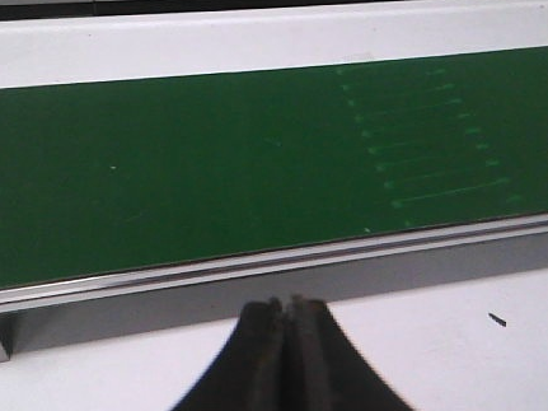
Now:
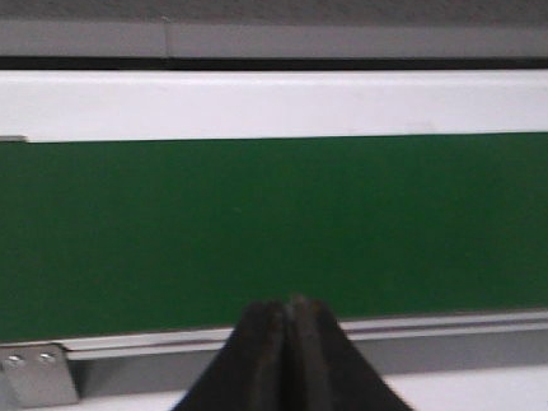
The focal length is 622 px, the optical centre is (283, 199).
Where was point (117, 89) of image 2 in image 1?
[40, 38]
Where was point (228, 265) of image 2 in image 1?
[157, 205]
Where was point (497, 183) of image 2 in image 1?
[433, 107]
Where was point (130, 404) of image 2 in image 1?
[68, 355]
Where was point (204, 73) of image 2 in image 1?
[132, 16]
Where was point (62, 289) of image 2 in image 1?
out of view
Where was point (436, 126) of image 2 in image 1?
[376, 59]
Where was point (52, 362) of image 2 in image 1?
out of view
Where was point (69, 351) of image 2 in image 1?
out of view
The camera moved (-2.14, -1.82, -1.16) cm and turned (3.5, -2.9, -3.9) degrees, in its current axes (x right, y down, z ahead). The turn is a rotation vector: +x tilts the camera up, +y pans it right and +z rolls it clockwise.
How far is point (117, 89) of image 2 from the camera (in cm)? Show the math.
Same point in image 1: (40, 38)
Lens distortion: small
Without the rotation = (40, 38) rotated by (-3.5, 2.9, 3.9) degrees = (89, 66)
Disparity in x = 89 - 117 = -28 px
Pixels from centre = 89 - 283 = -194 px
Depth = (focal length · move right - pixels from centre · move ahead) / disparity = (622 · (-2.14) - (-194) · (-1.16)) / (-28) = (-1331.08 - 225.04) / (-28) = -1556.12 / (-28) = 55.6 cm
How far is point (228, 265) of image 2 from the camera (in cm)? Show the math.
Same point in image 1: (157, 205)
Lens distortion: small
Without the rotation = (157, 205) rotated by (-3.5, 2.9, 3.9) degrees = (188, 235)
Disparity in x = 188 - 228 = -40 px
Pixels from centre = 188 - 283 = -95 px
Depth = (focal length · move right - pixels from centre · move ahead) / disparity = (622 · (-2.14) - (-95) · (-1.16)) / (-40) = (-1331.08 - 110.2) / (-40) = -1441.28 / (-40) = 36.0 cm
